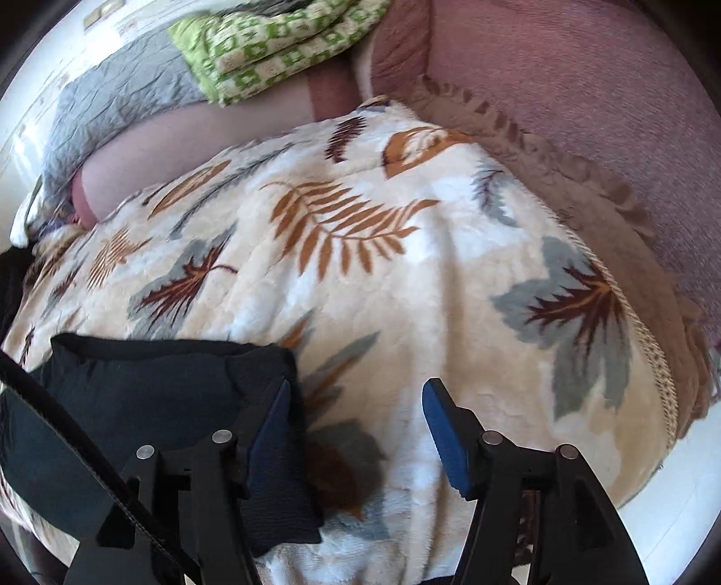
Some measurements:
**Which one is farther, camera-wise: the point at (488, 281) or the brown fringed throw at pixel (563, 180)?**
Of the point at (488, 281) and the brown fringed throw at pixel (563, 180), the more remote from the camera is the brown fringed throw at pixel (563, 180).

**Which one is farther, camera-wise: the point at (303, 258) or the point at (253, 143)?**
Of the point at (303, 258) and the point at (253, 143), the more remote from the camera is the point at (253, 143).

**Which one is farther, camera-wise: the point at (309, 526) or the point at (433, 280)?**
Of the point at (309, 526) and the point at (433, 280), the more remote from the camera is the point at (433, 280).

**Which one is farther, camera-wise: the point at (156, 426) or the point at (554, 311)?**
Of the point at (156, 426) and the point at (554, 311), the more remote from the camera is the point at (554, 311).

